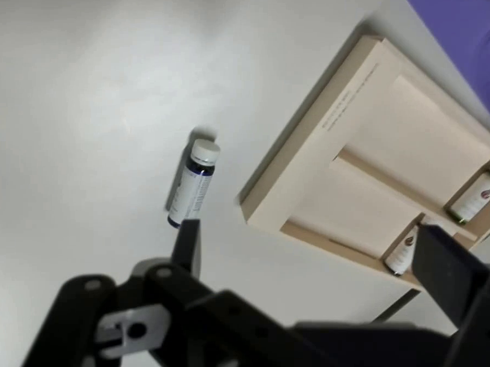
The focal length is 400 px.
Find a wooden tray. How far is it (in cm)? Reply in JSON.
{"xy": [387, 151], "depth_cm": 39.8}
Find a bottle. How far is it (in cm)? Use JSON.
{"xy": [197, 170], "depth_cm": 33.4}
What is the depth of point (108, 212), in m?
0.35
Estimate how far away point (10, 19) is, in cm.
25.5
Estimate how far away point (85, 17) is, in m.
0.27
